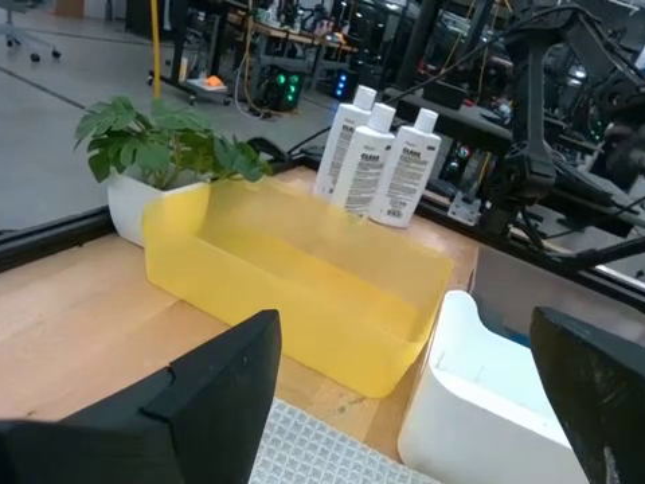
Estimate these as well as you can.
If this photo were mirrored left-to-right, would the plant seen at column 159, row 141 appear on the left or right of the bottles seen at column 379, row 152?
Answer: right
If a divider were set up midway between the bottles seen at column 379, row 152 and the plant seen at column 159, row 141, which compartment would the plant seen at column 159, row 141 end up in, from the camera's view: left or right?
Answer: left
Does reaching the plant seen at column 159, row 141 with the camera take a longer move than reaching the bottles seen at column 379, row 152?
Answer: no
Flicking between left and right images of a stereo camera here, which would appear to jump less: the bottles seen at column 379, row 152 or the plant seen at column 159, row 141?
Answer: the bottles
